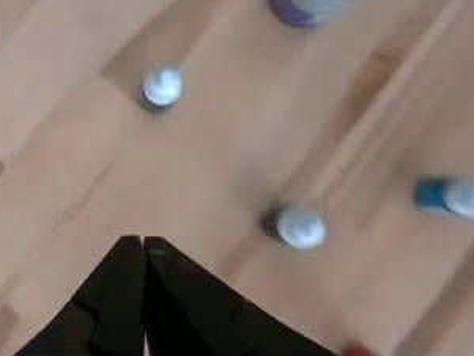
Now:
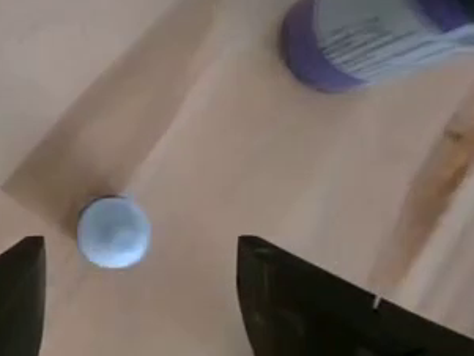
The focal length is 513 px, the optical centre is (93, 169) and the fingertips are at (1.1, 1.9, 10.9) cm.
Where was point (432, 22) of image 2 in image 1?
out of view
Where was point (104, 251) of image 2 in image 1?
[155, 91]
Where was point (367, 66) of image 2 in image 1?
[309, 5]
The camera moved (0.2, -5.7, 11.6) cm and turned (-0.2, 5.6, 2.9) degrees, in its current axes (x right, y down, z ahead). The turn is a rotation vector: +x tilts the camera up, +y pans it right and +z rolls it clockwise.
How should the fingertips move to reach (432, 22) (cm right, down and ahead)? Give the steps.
In image 1: out of view, so can't triangulate
Depth by eye: about 11.0 cm
Right of the camera = (x - centre x) * depth / focal length = (432 - 93) * 11.0 / 513 = 7.3 cm
Down from the camera = (y - centre y) * depth / focal length = (22 - 169) * 11.0 / 513 = -3.2 cm
Offset = (right, down, depth) - fingertips = (7.3, -3.2, 11.0) - (1.1, 1.9, 10.9) = (6.2, -5.1, 0.1) cm
Would closing now pinch that exact spot? no
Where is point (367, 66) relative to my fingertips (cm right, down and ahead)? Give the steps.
In image 1: (309, 5)
Lens distortion: small
Corrected for the turn = (309, 5) rotated by (0.2, -5.6, -2.9) degrees = (244, 0)
Shift in x = 244 - 367 = -123 px
Pixels from centre = 244 - 93 = 151 px
Depth = (focal length * move right - pixels from centre * move ahead) / shift = (513 * 0.2 - 151 * 11.6) / (-123) = (102.6 - 1751.6) / (-123) = -1649 / (-123) = 13.4 cm
Right of the camera = (x - centre x) * depth / focal length = (367 - 93) * 13.4 / 513 = 7.2 cm
Down from the camera = (y - centre y) * depth / focal length = (66 - 169) * 13.4 / 513 = -2.7 cm
Offset = (right, down, depth) - fingertips = (7.2, -2.7, 13.4) - (1.1, 1.9, 10.9) = (6.1, -4.6, 2.5) cm
Would closing now pinch that exact spot? no
